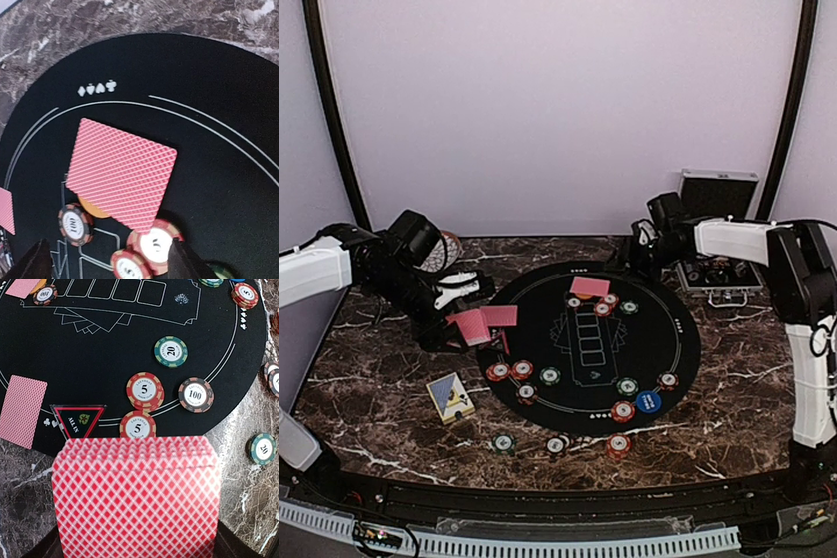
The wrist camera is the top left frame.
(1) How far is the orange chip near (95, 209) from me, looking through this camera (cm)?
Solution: 18.0 cm.
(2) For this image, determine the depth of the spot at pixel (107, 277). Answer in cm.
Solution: 17.9 cm.
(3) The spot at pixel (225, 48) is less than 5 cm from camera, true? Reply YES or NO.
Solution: NO.
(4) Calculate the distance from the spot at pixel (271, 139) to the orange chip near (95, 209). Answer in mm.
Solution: 138 mm.
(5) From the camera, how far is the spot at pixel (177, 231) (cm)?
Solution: 14.1 cm.
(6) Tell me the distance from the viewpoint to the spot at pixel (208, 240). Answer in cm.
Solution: 13.5 cm.
